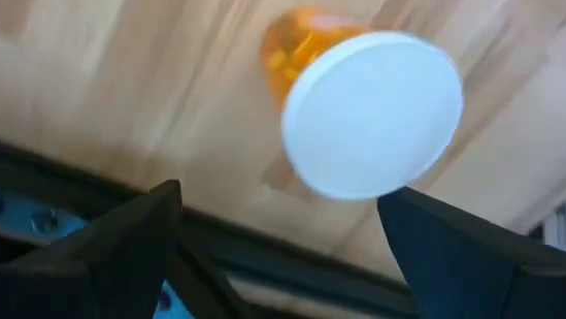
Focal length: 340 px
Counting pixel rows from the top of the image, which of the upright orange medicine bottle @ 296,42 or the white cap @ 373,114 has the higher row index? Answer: the white cap
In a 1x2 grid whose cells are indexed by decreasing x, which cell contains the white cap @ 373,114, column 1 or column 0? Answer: column 0
